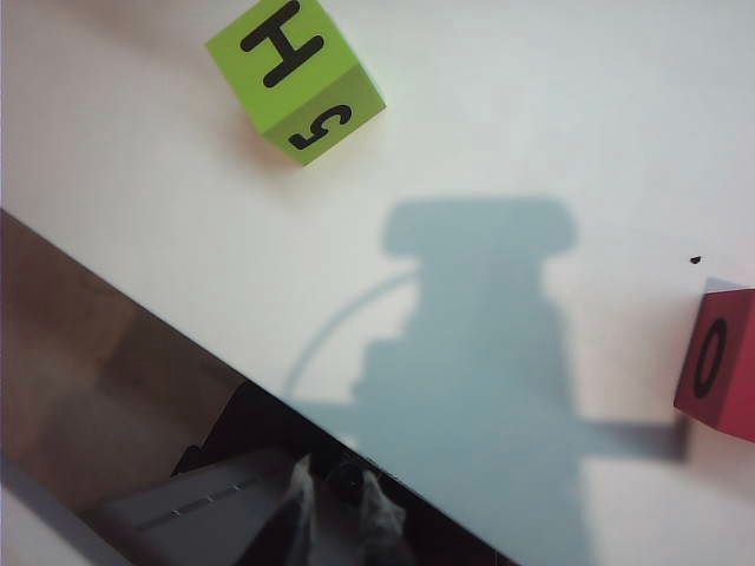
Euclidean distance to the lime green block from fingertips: 17.8 cm
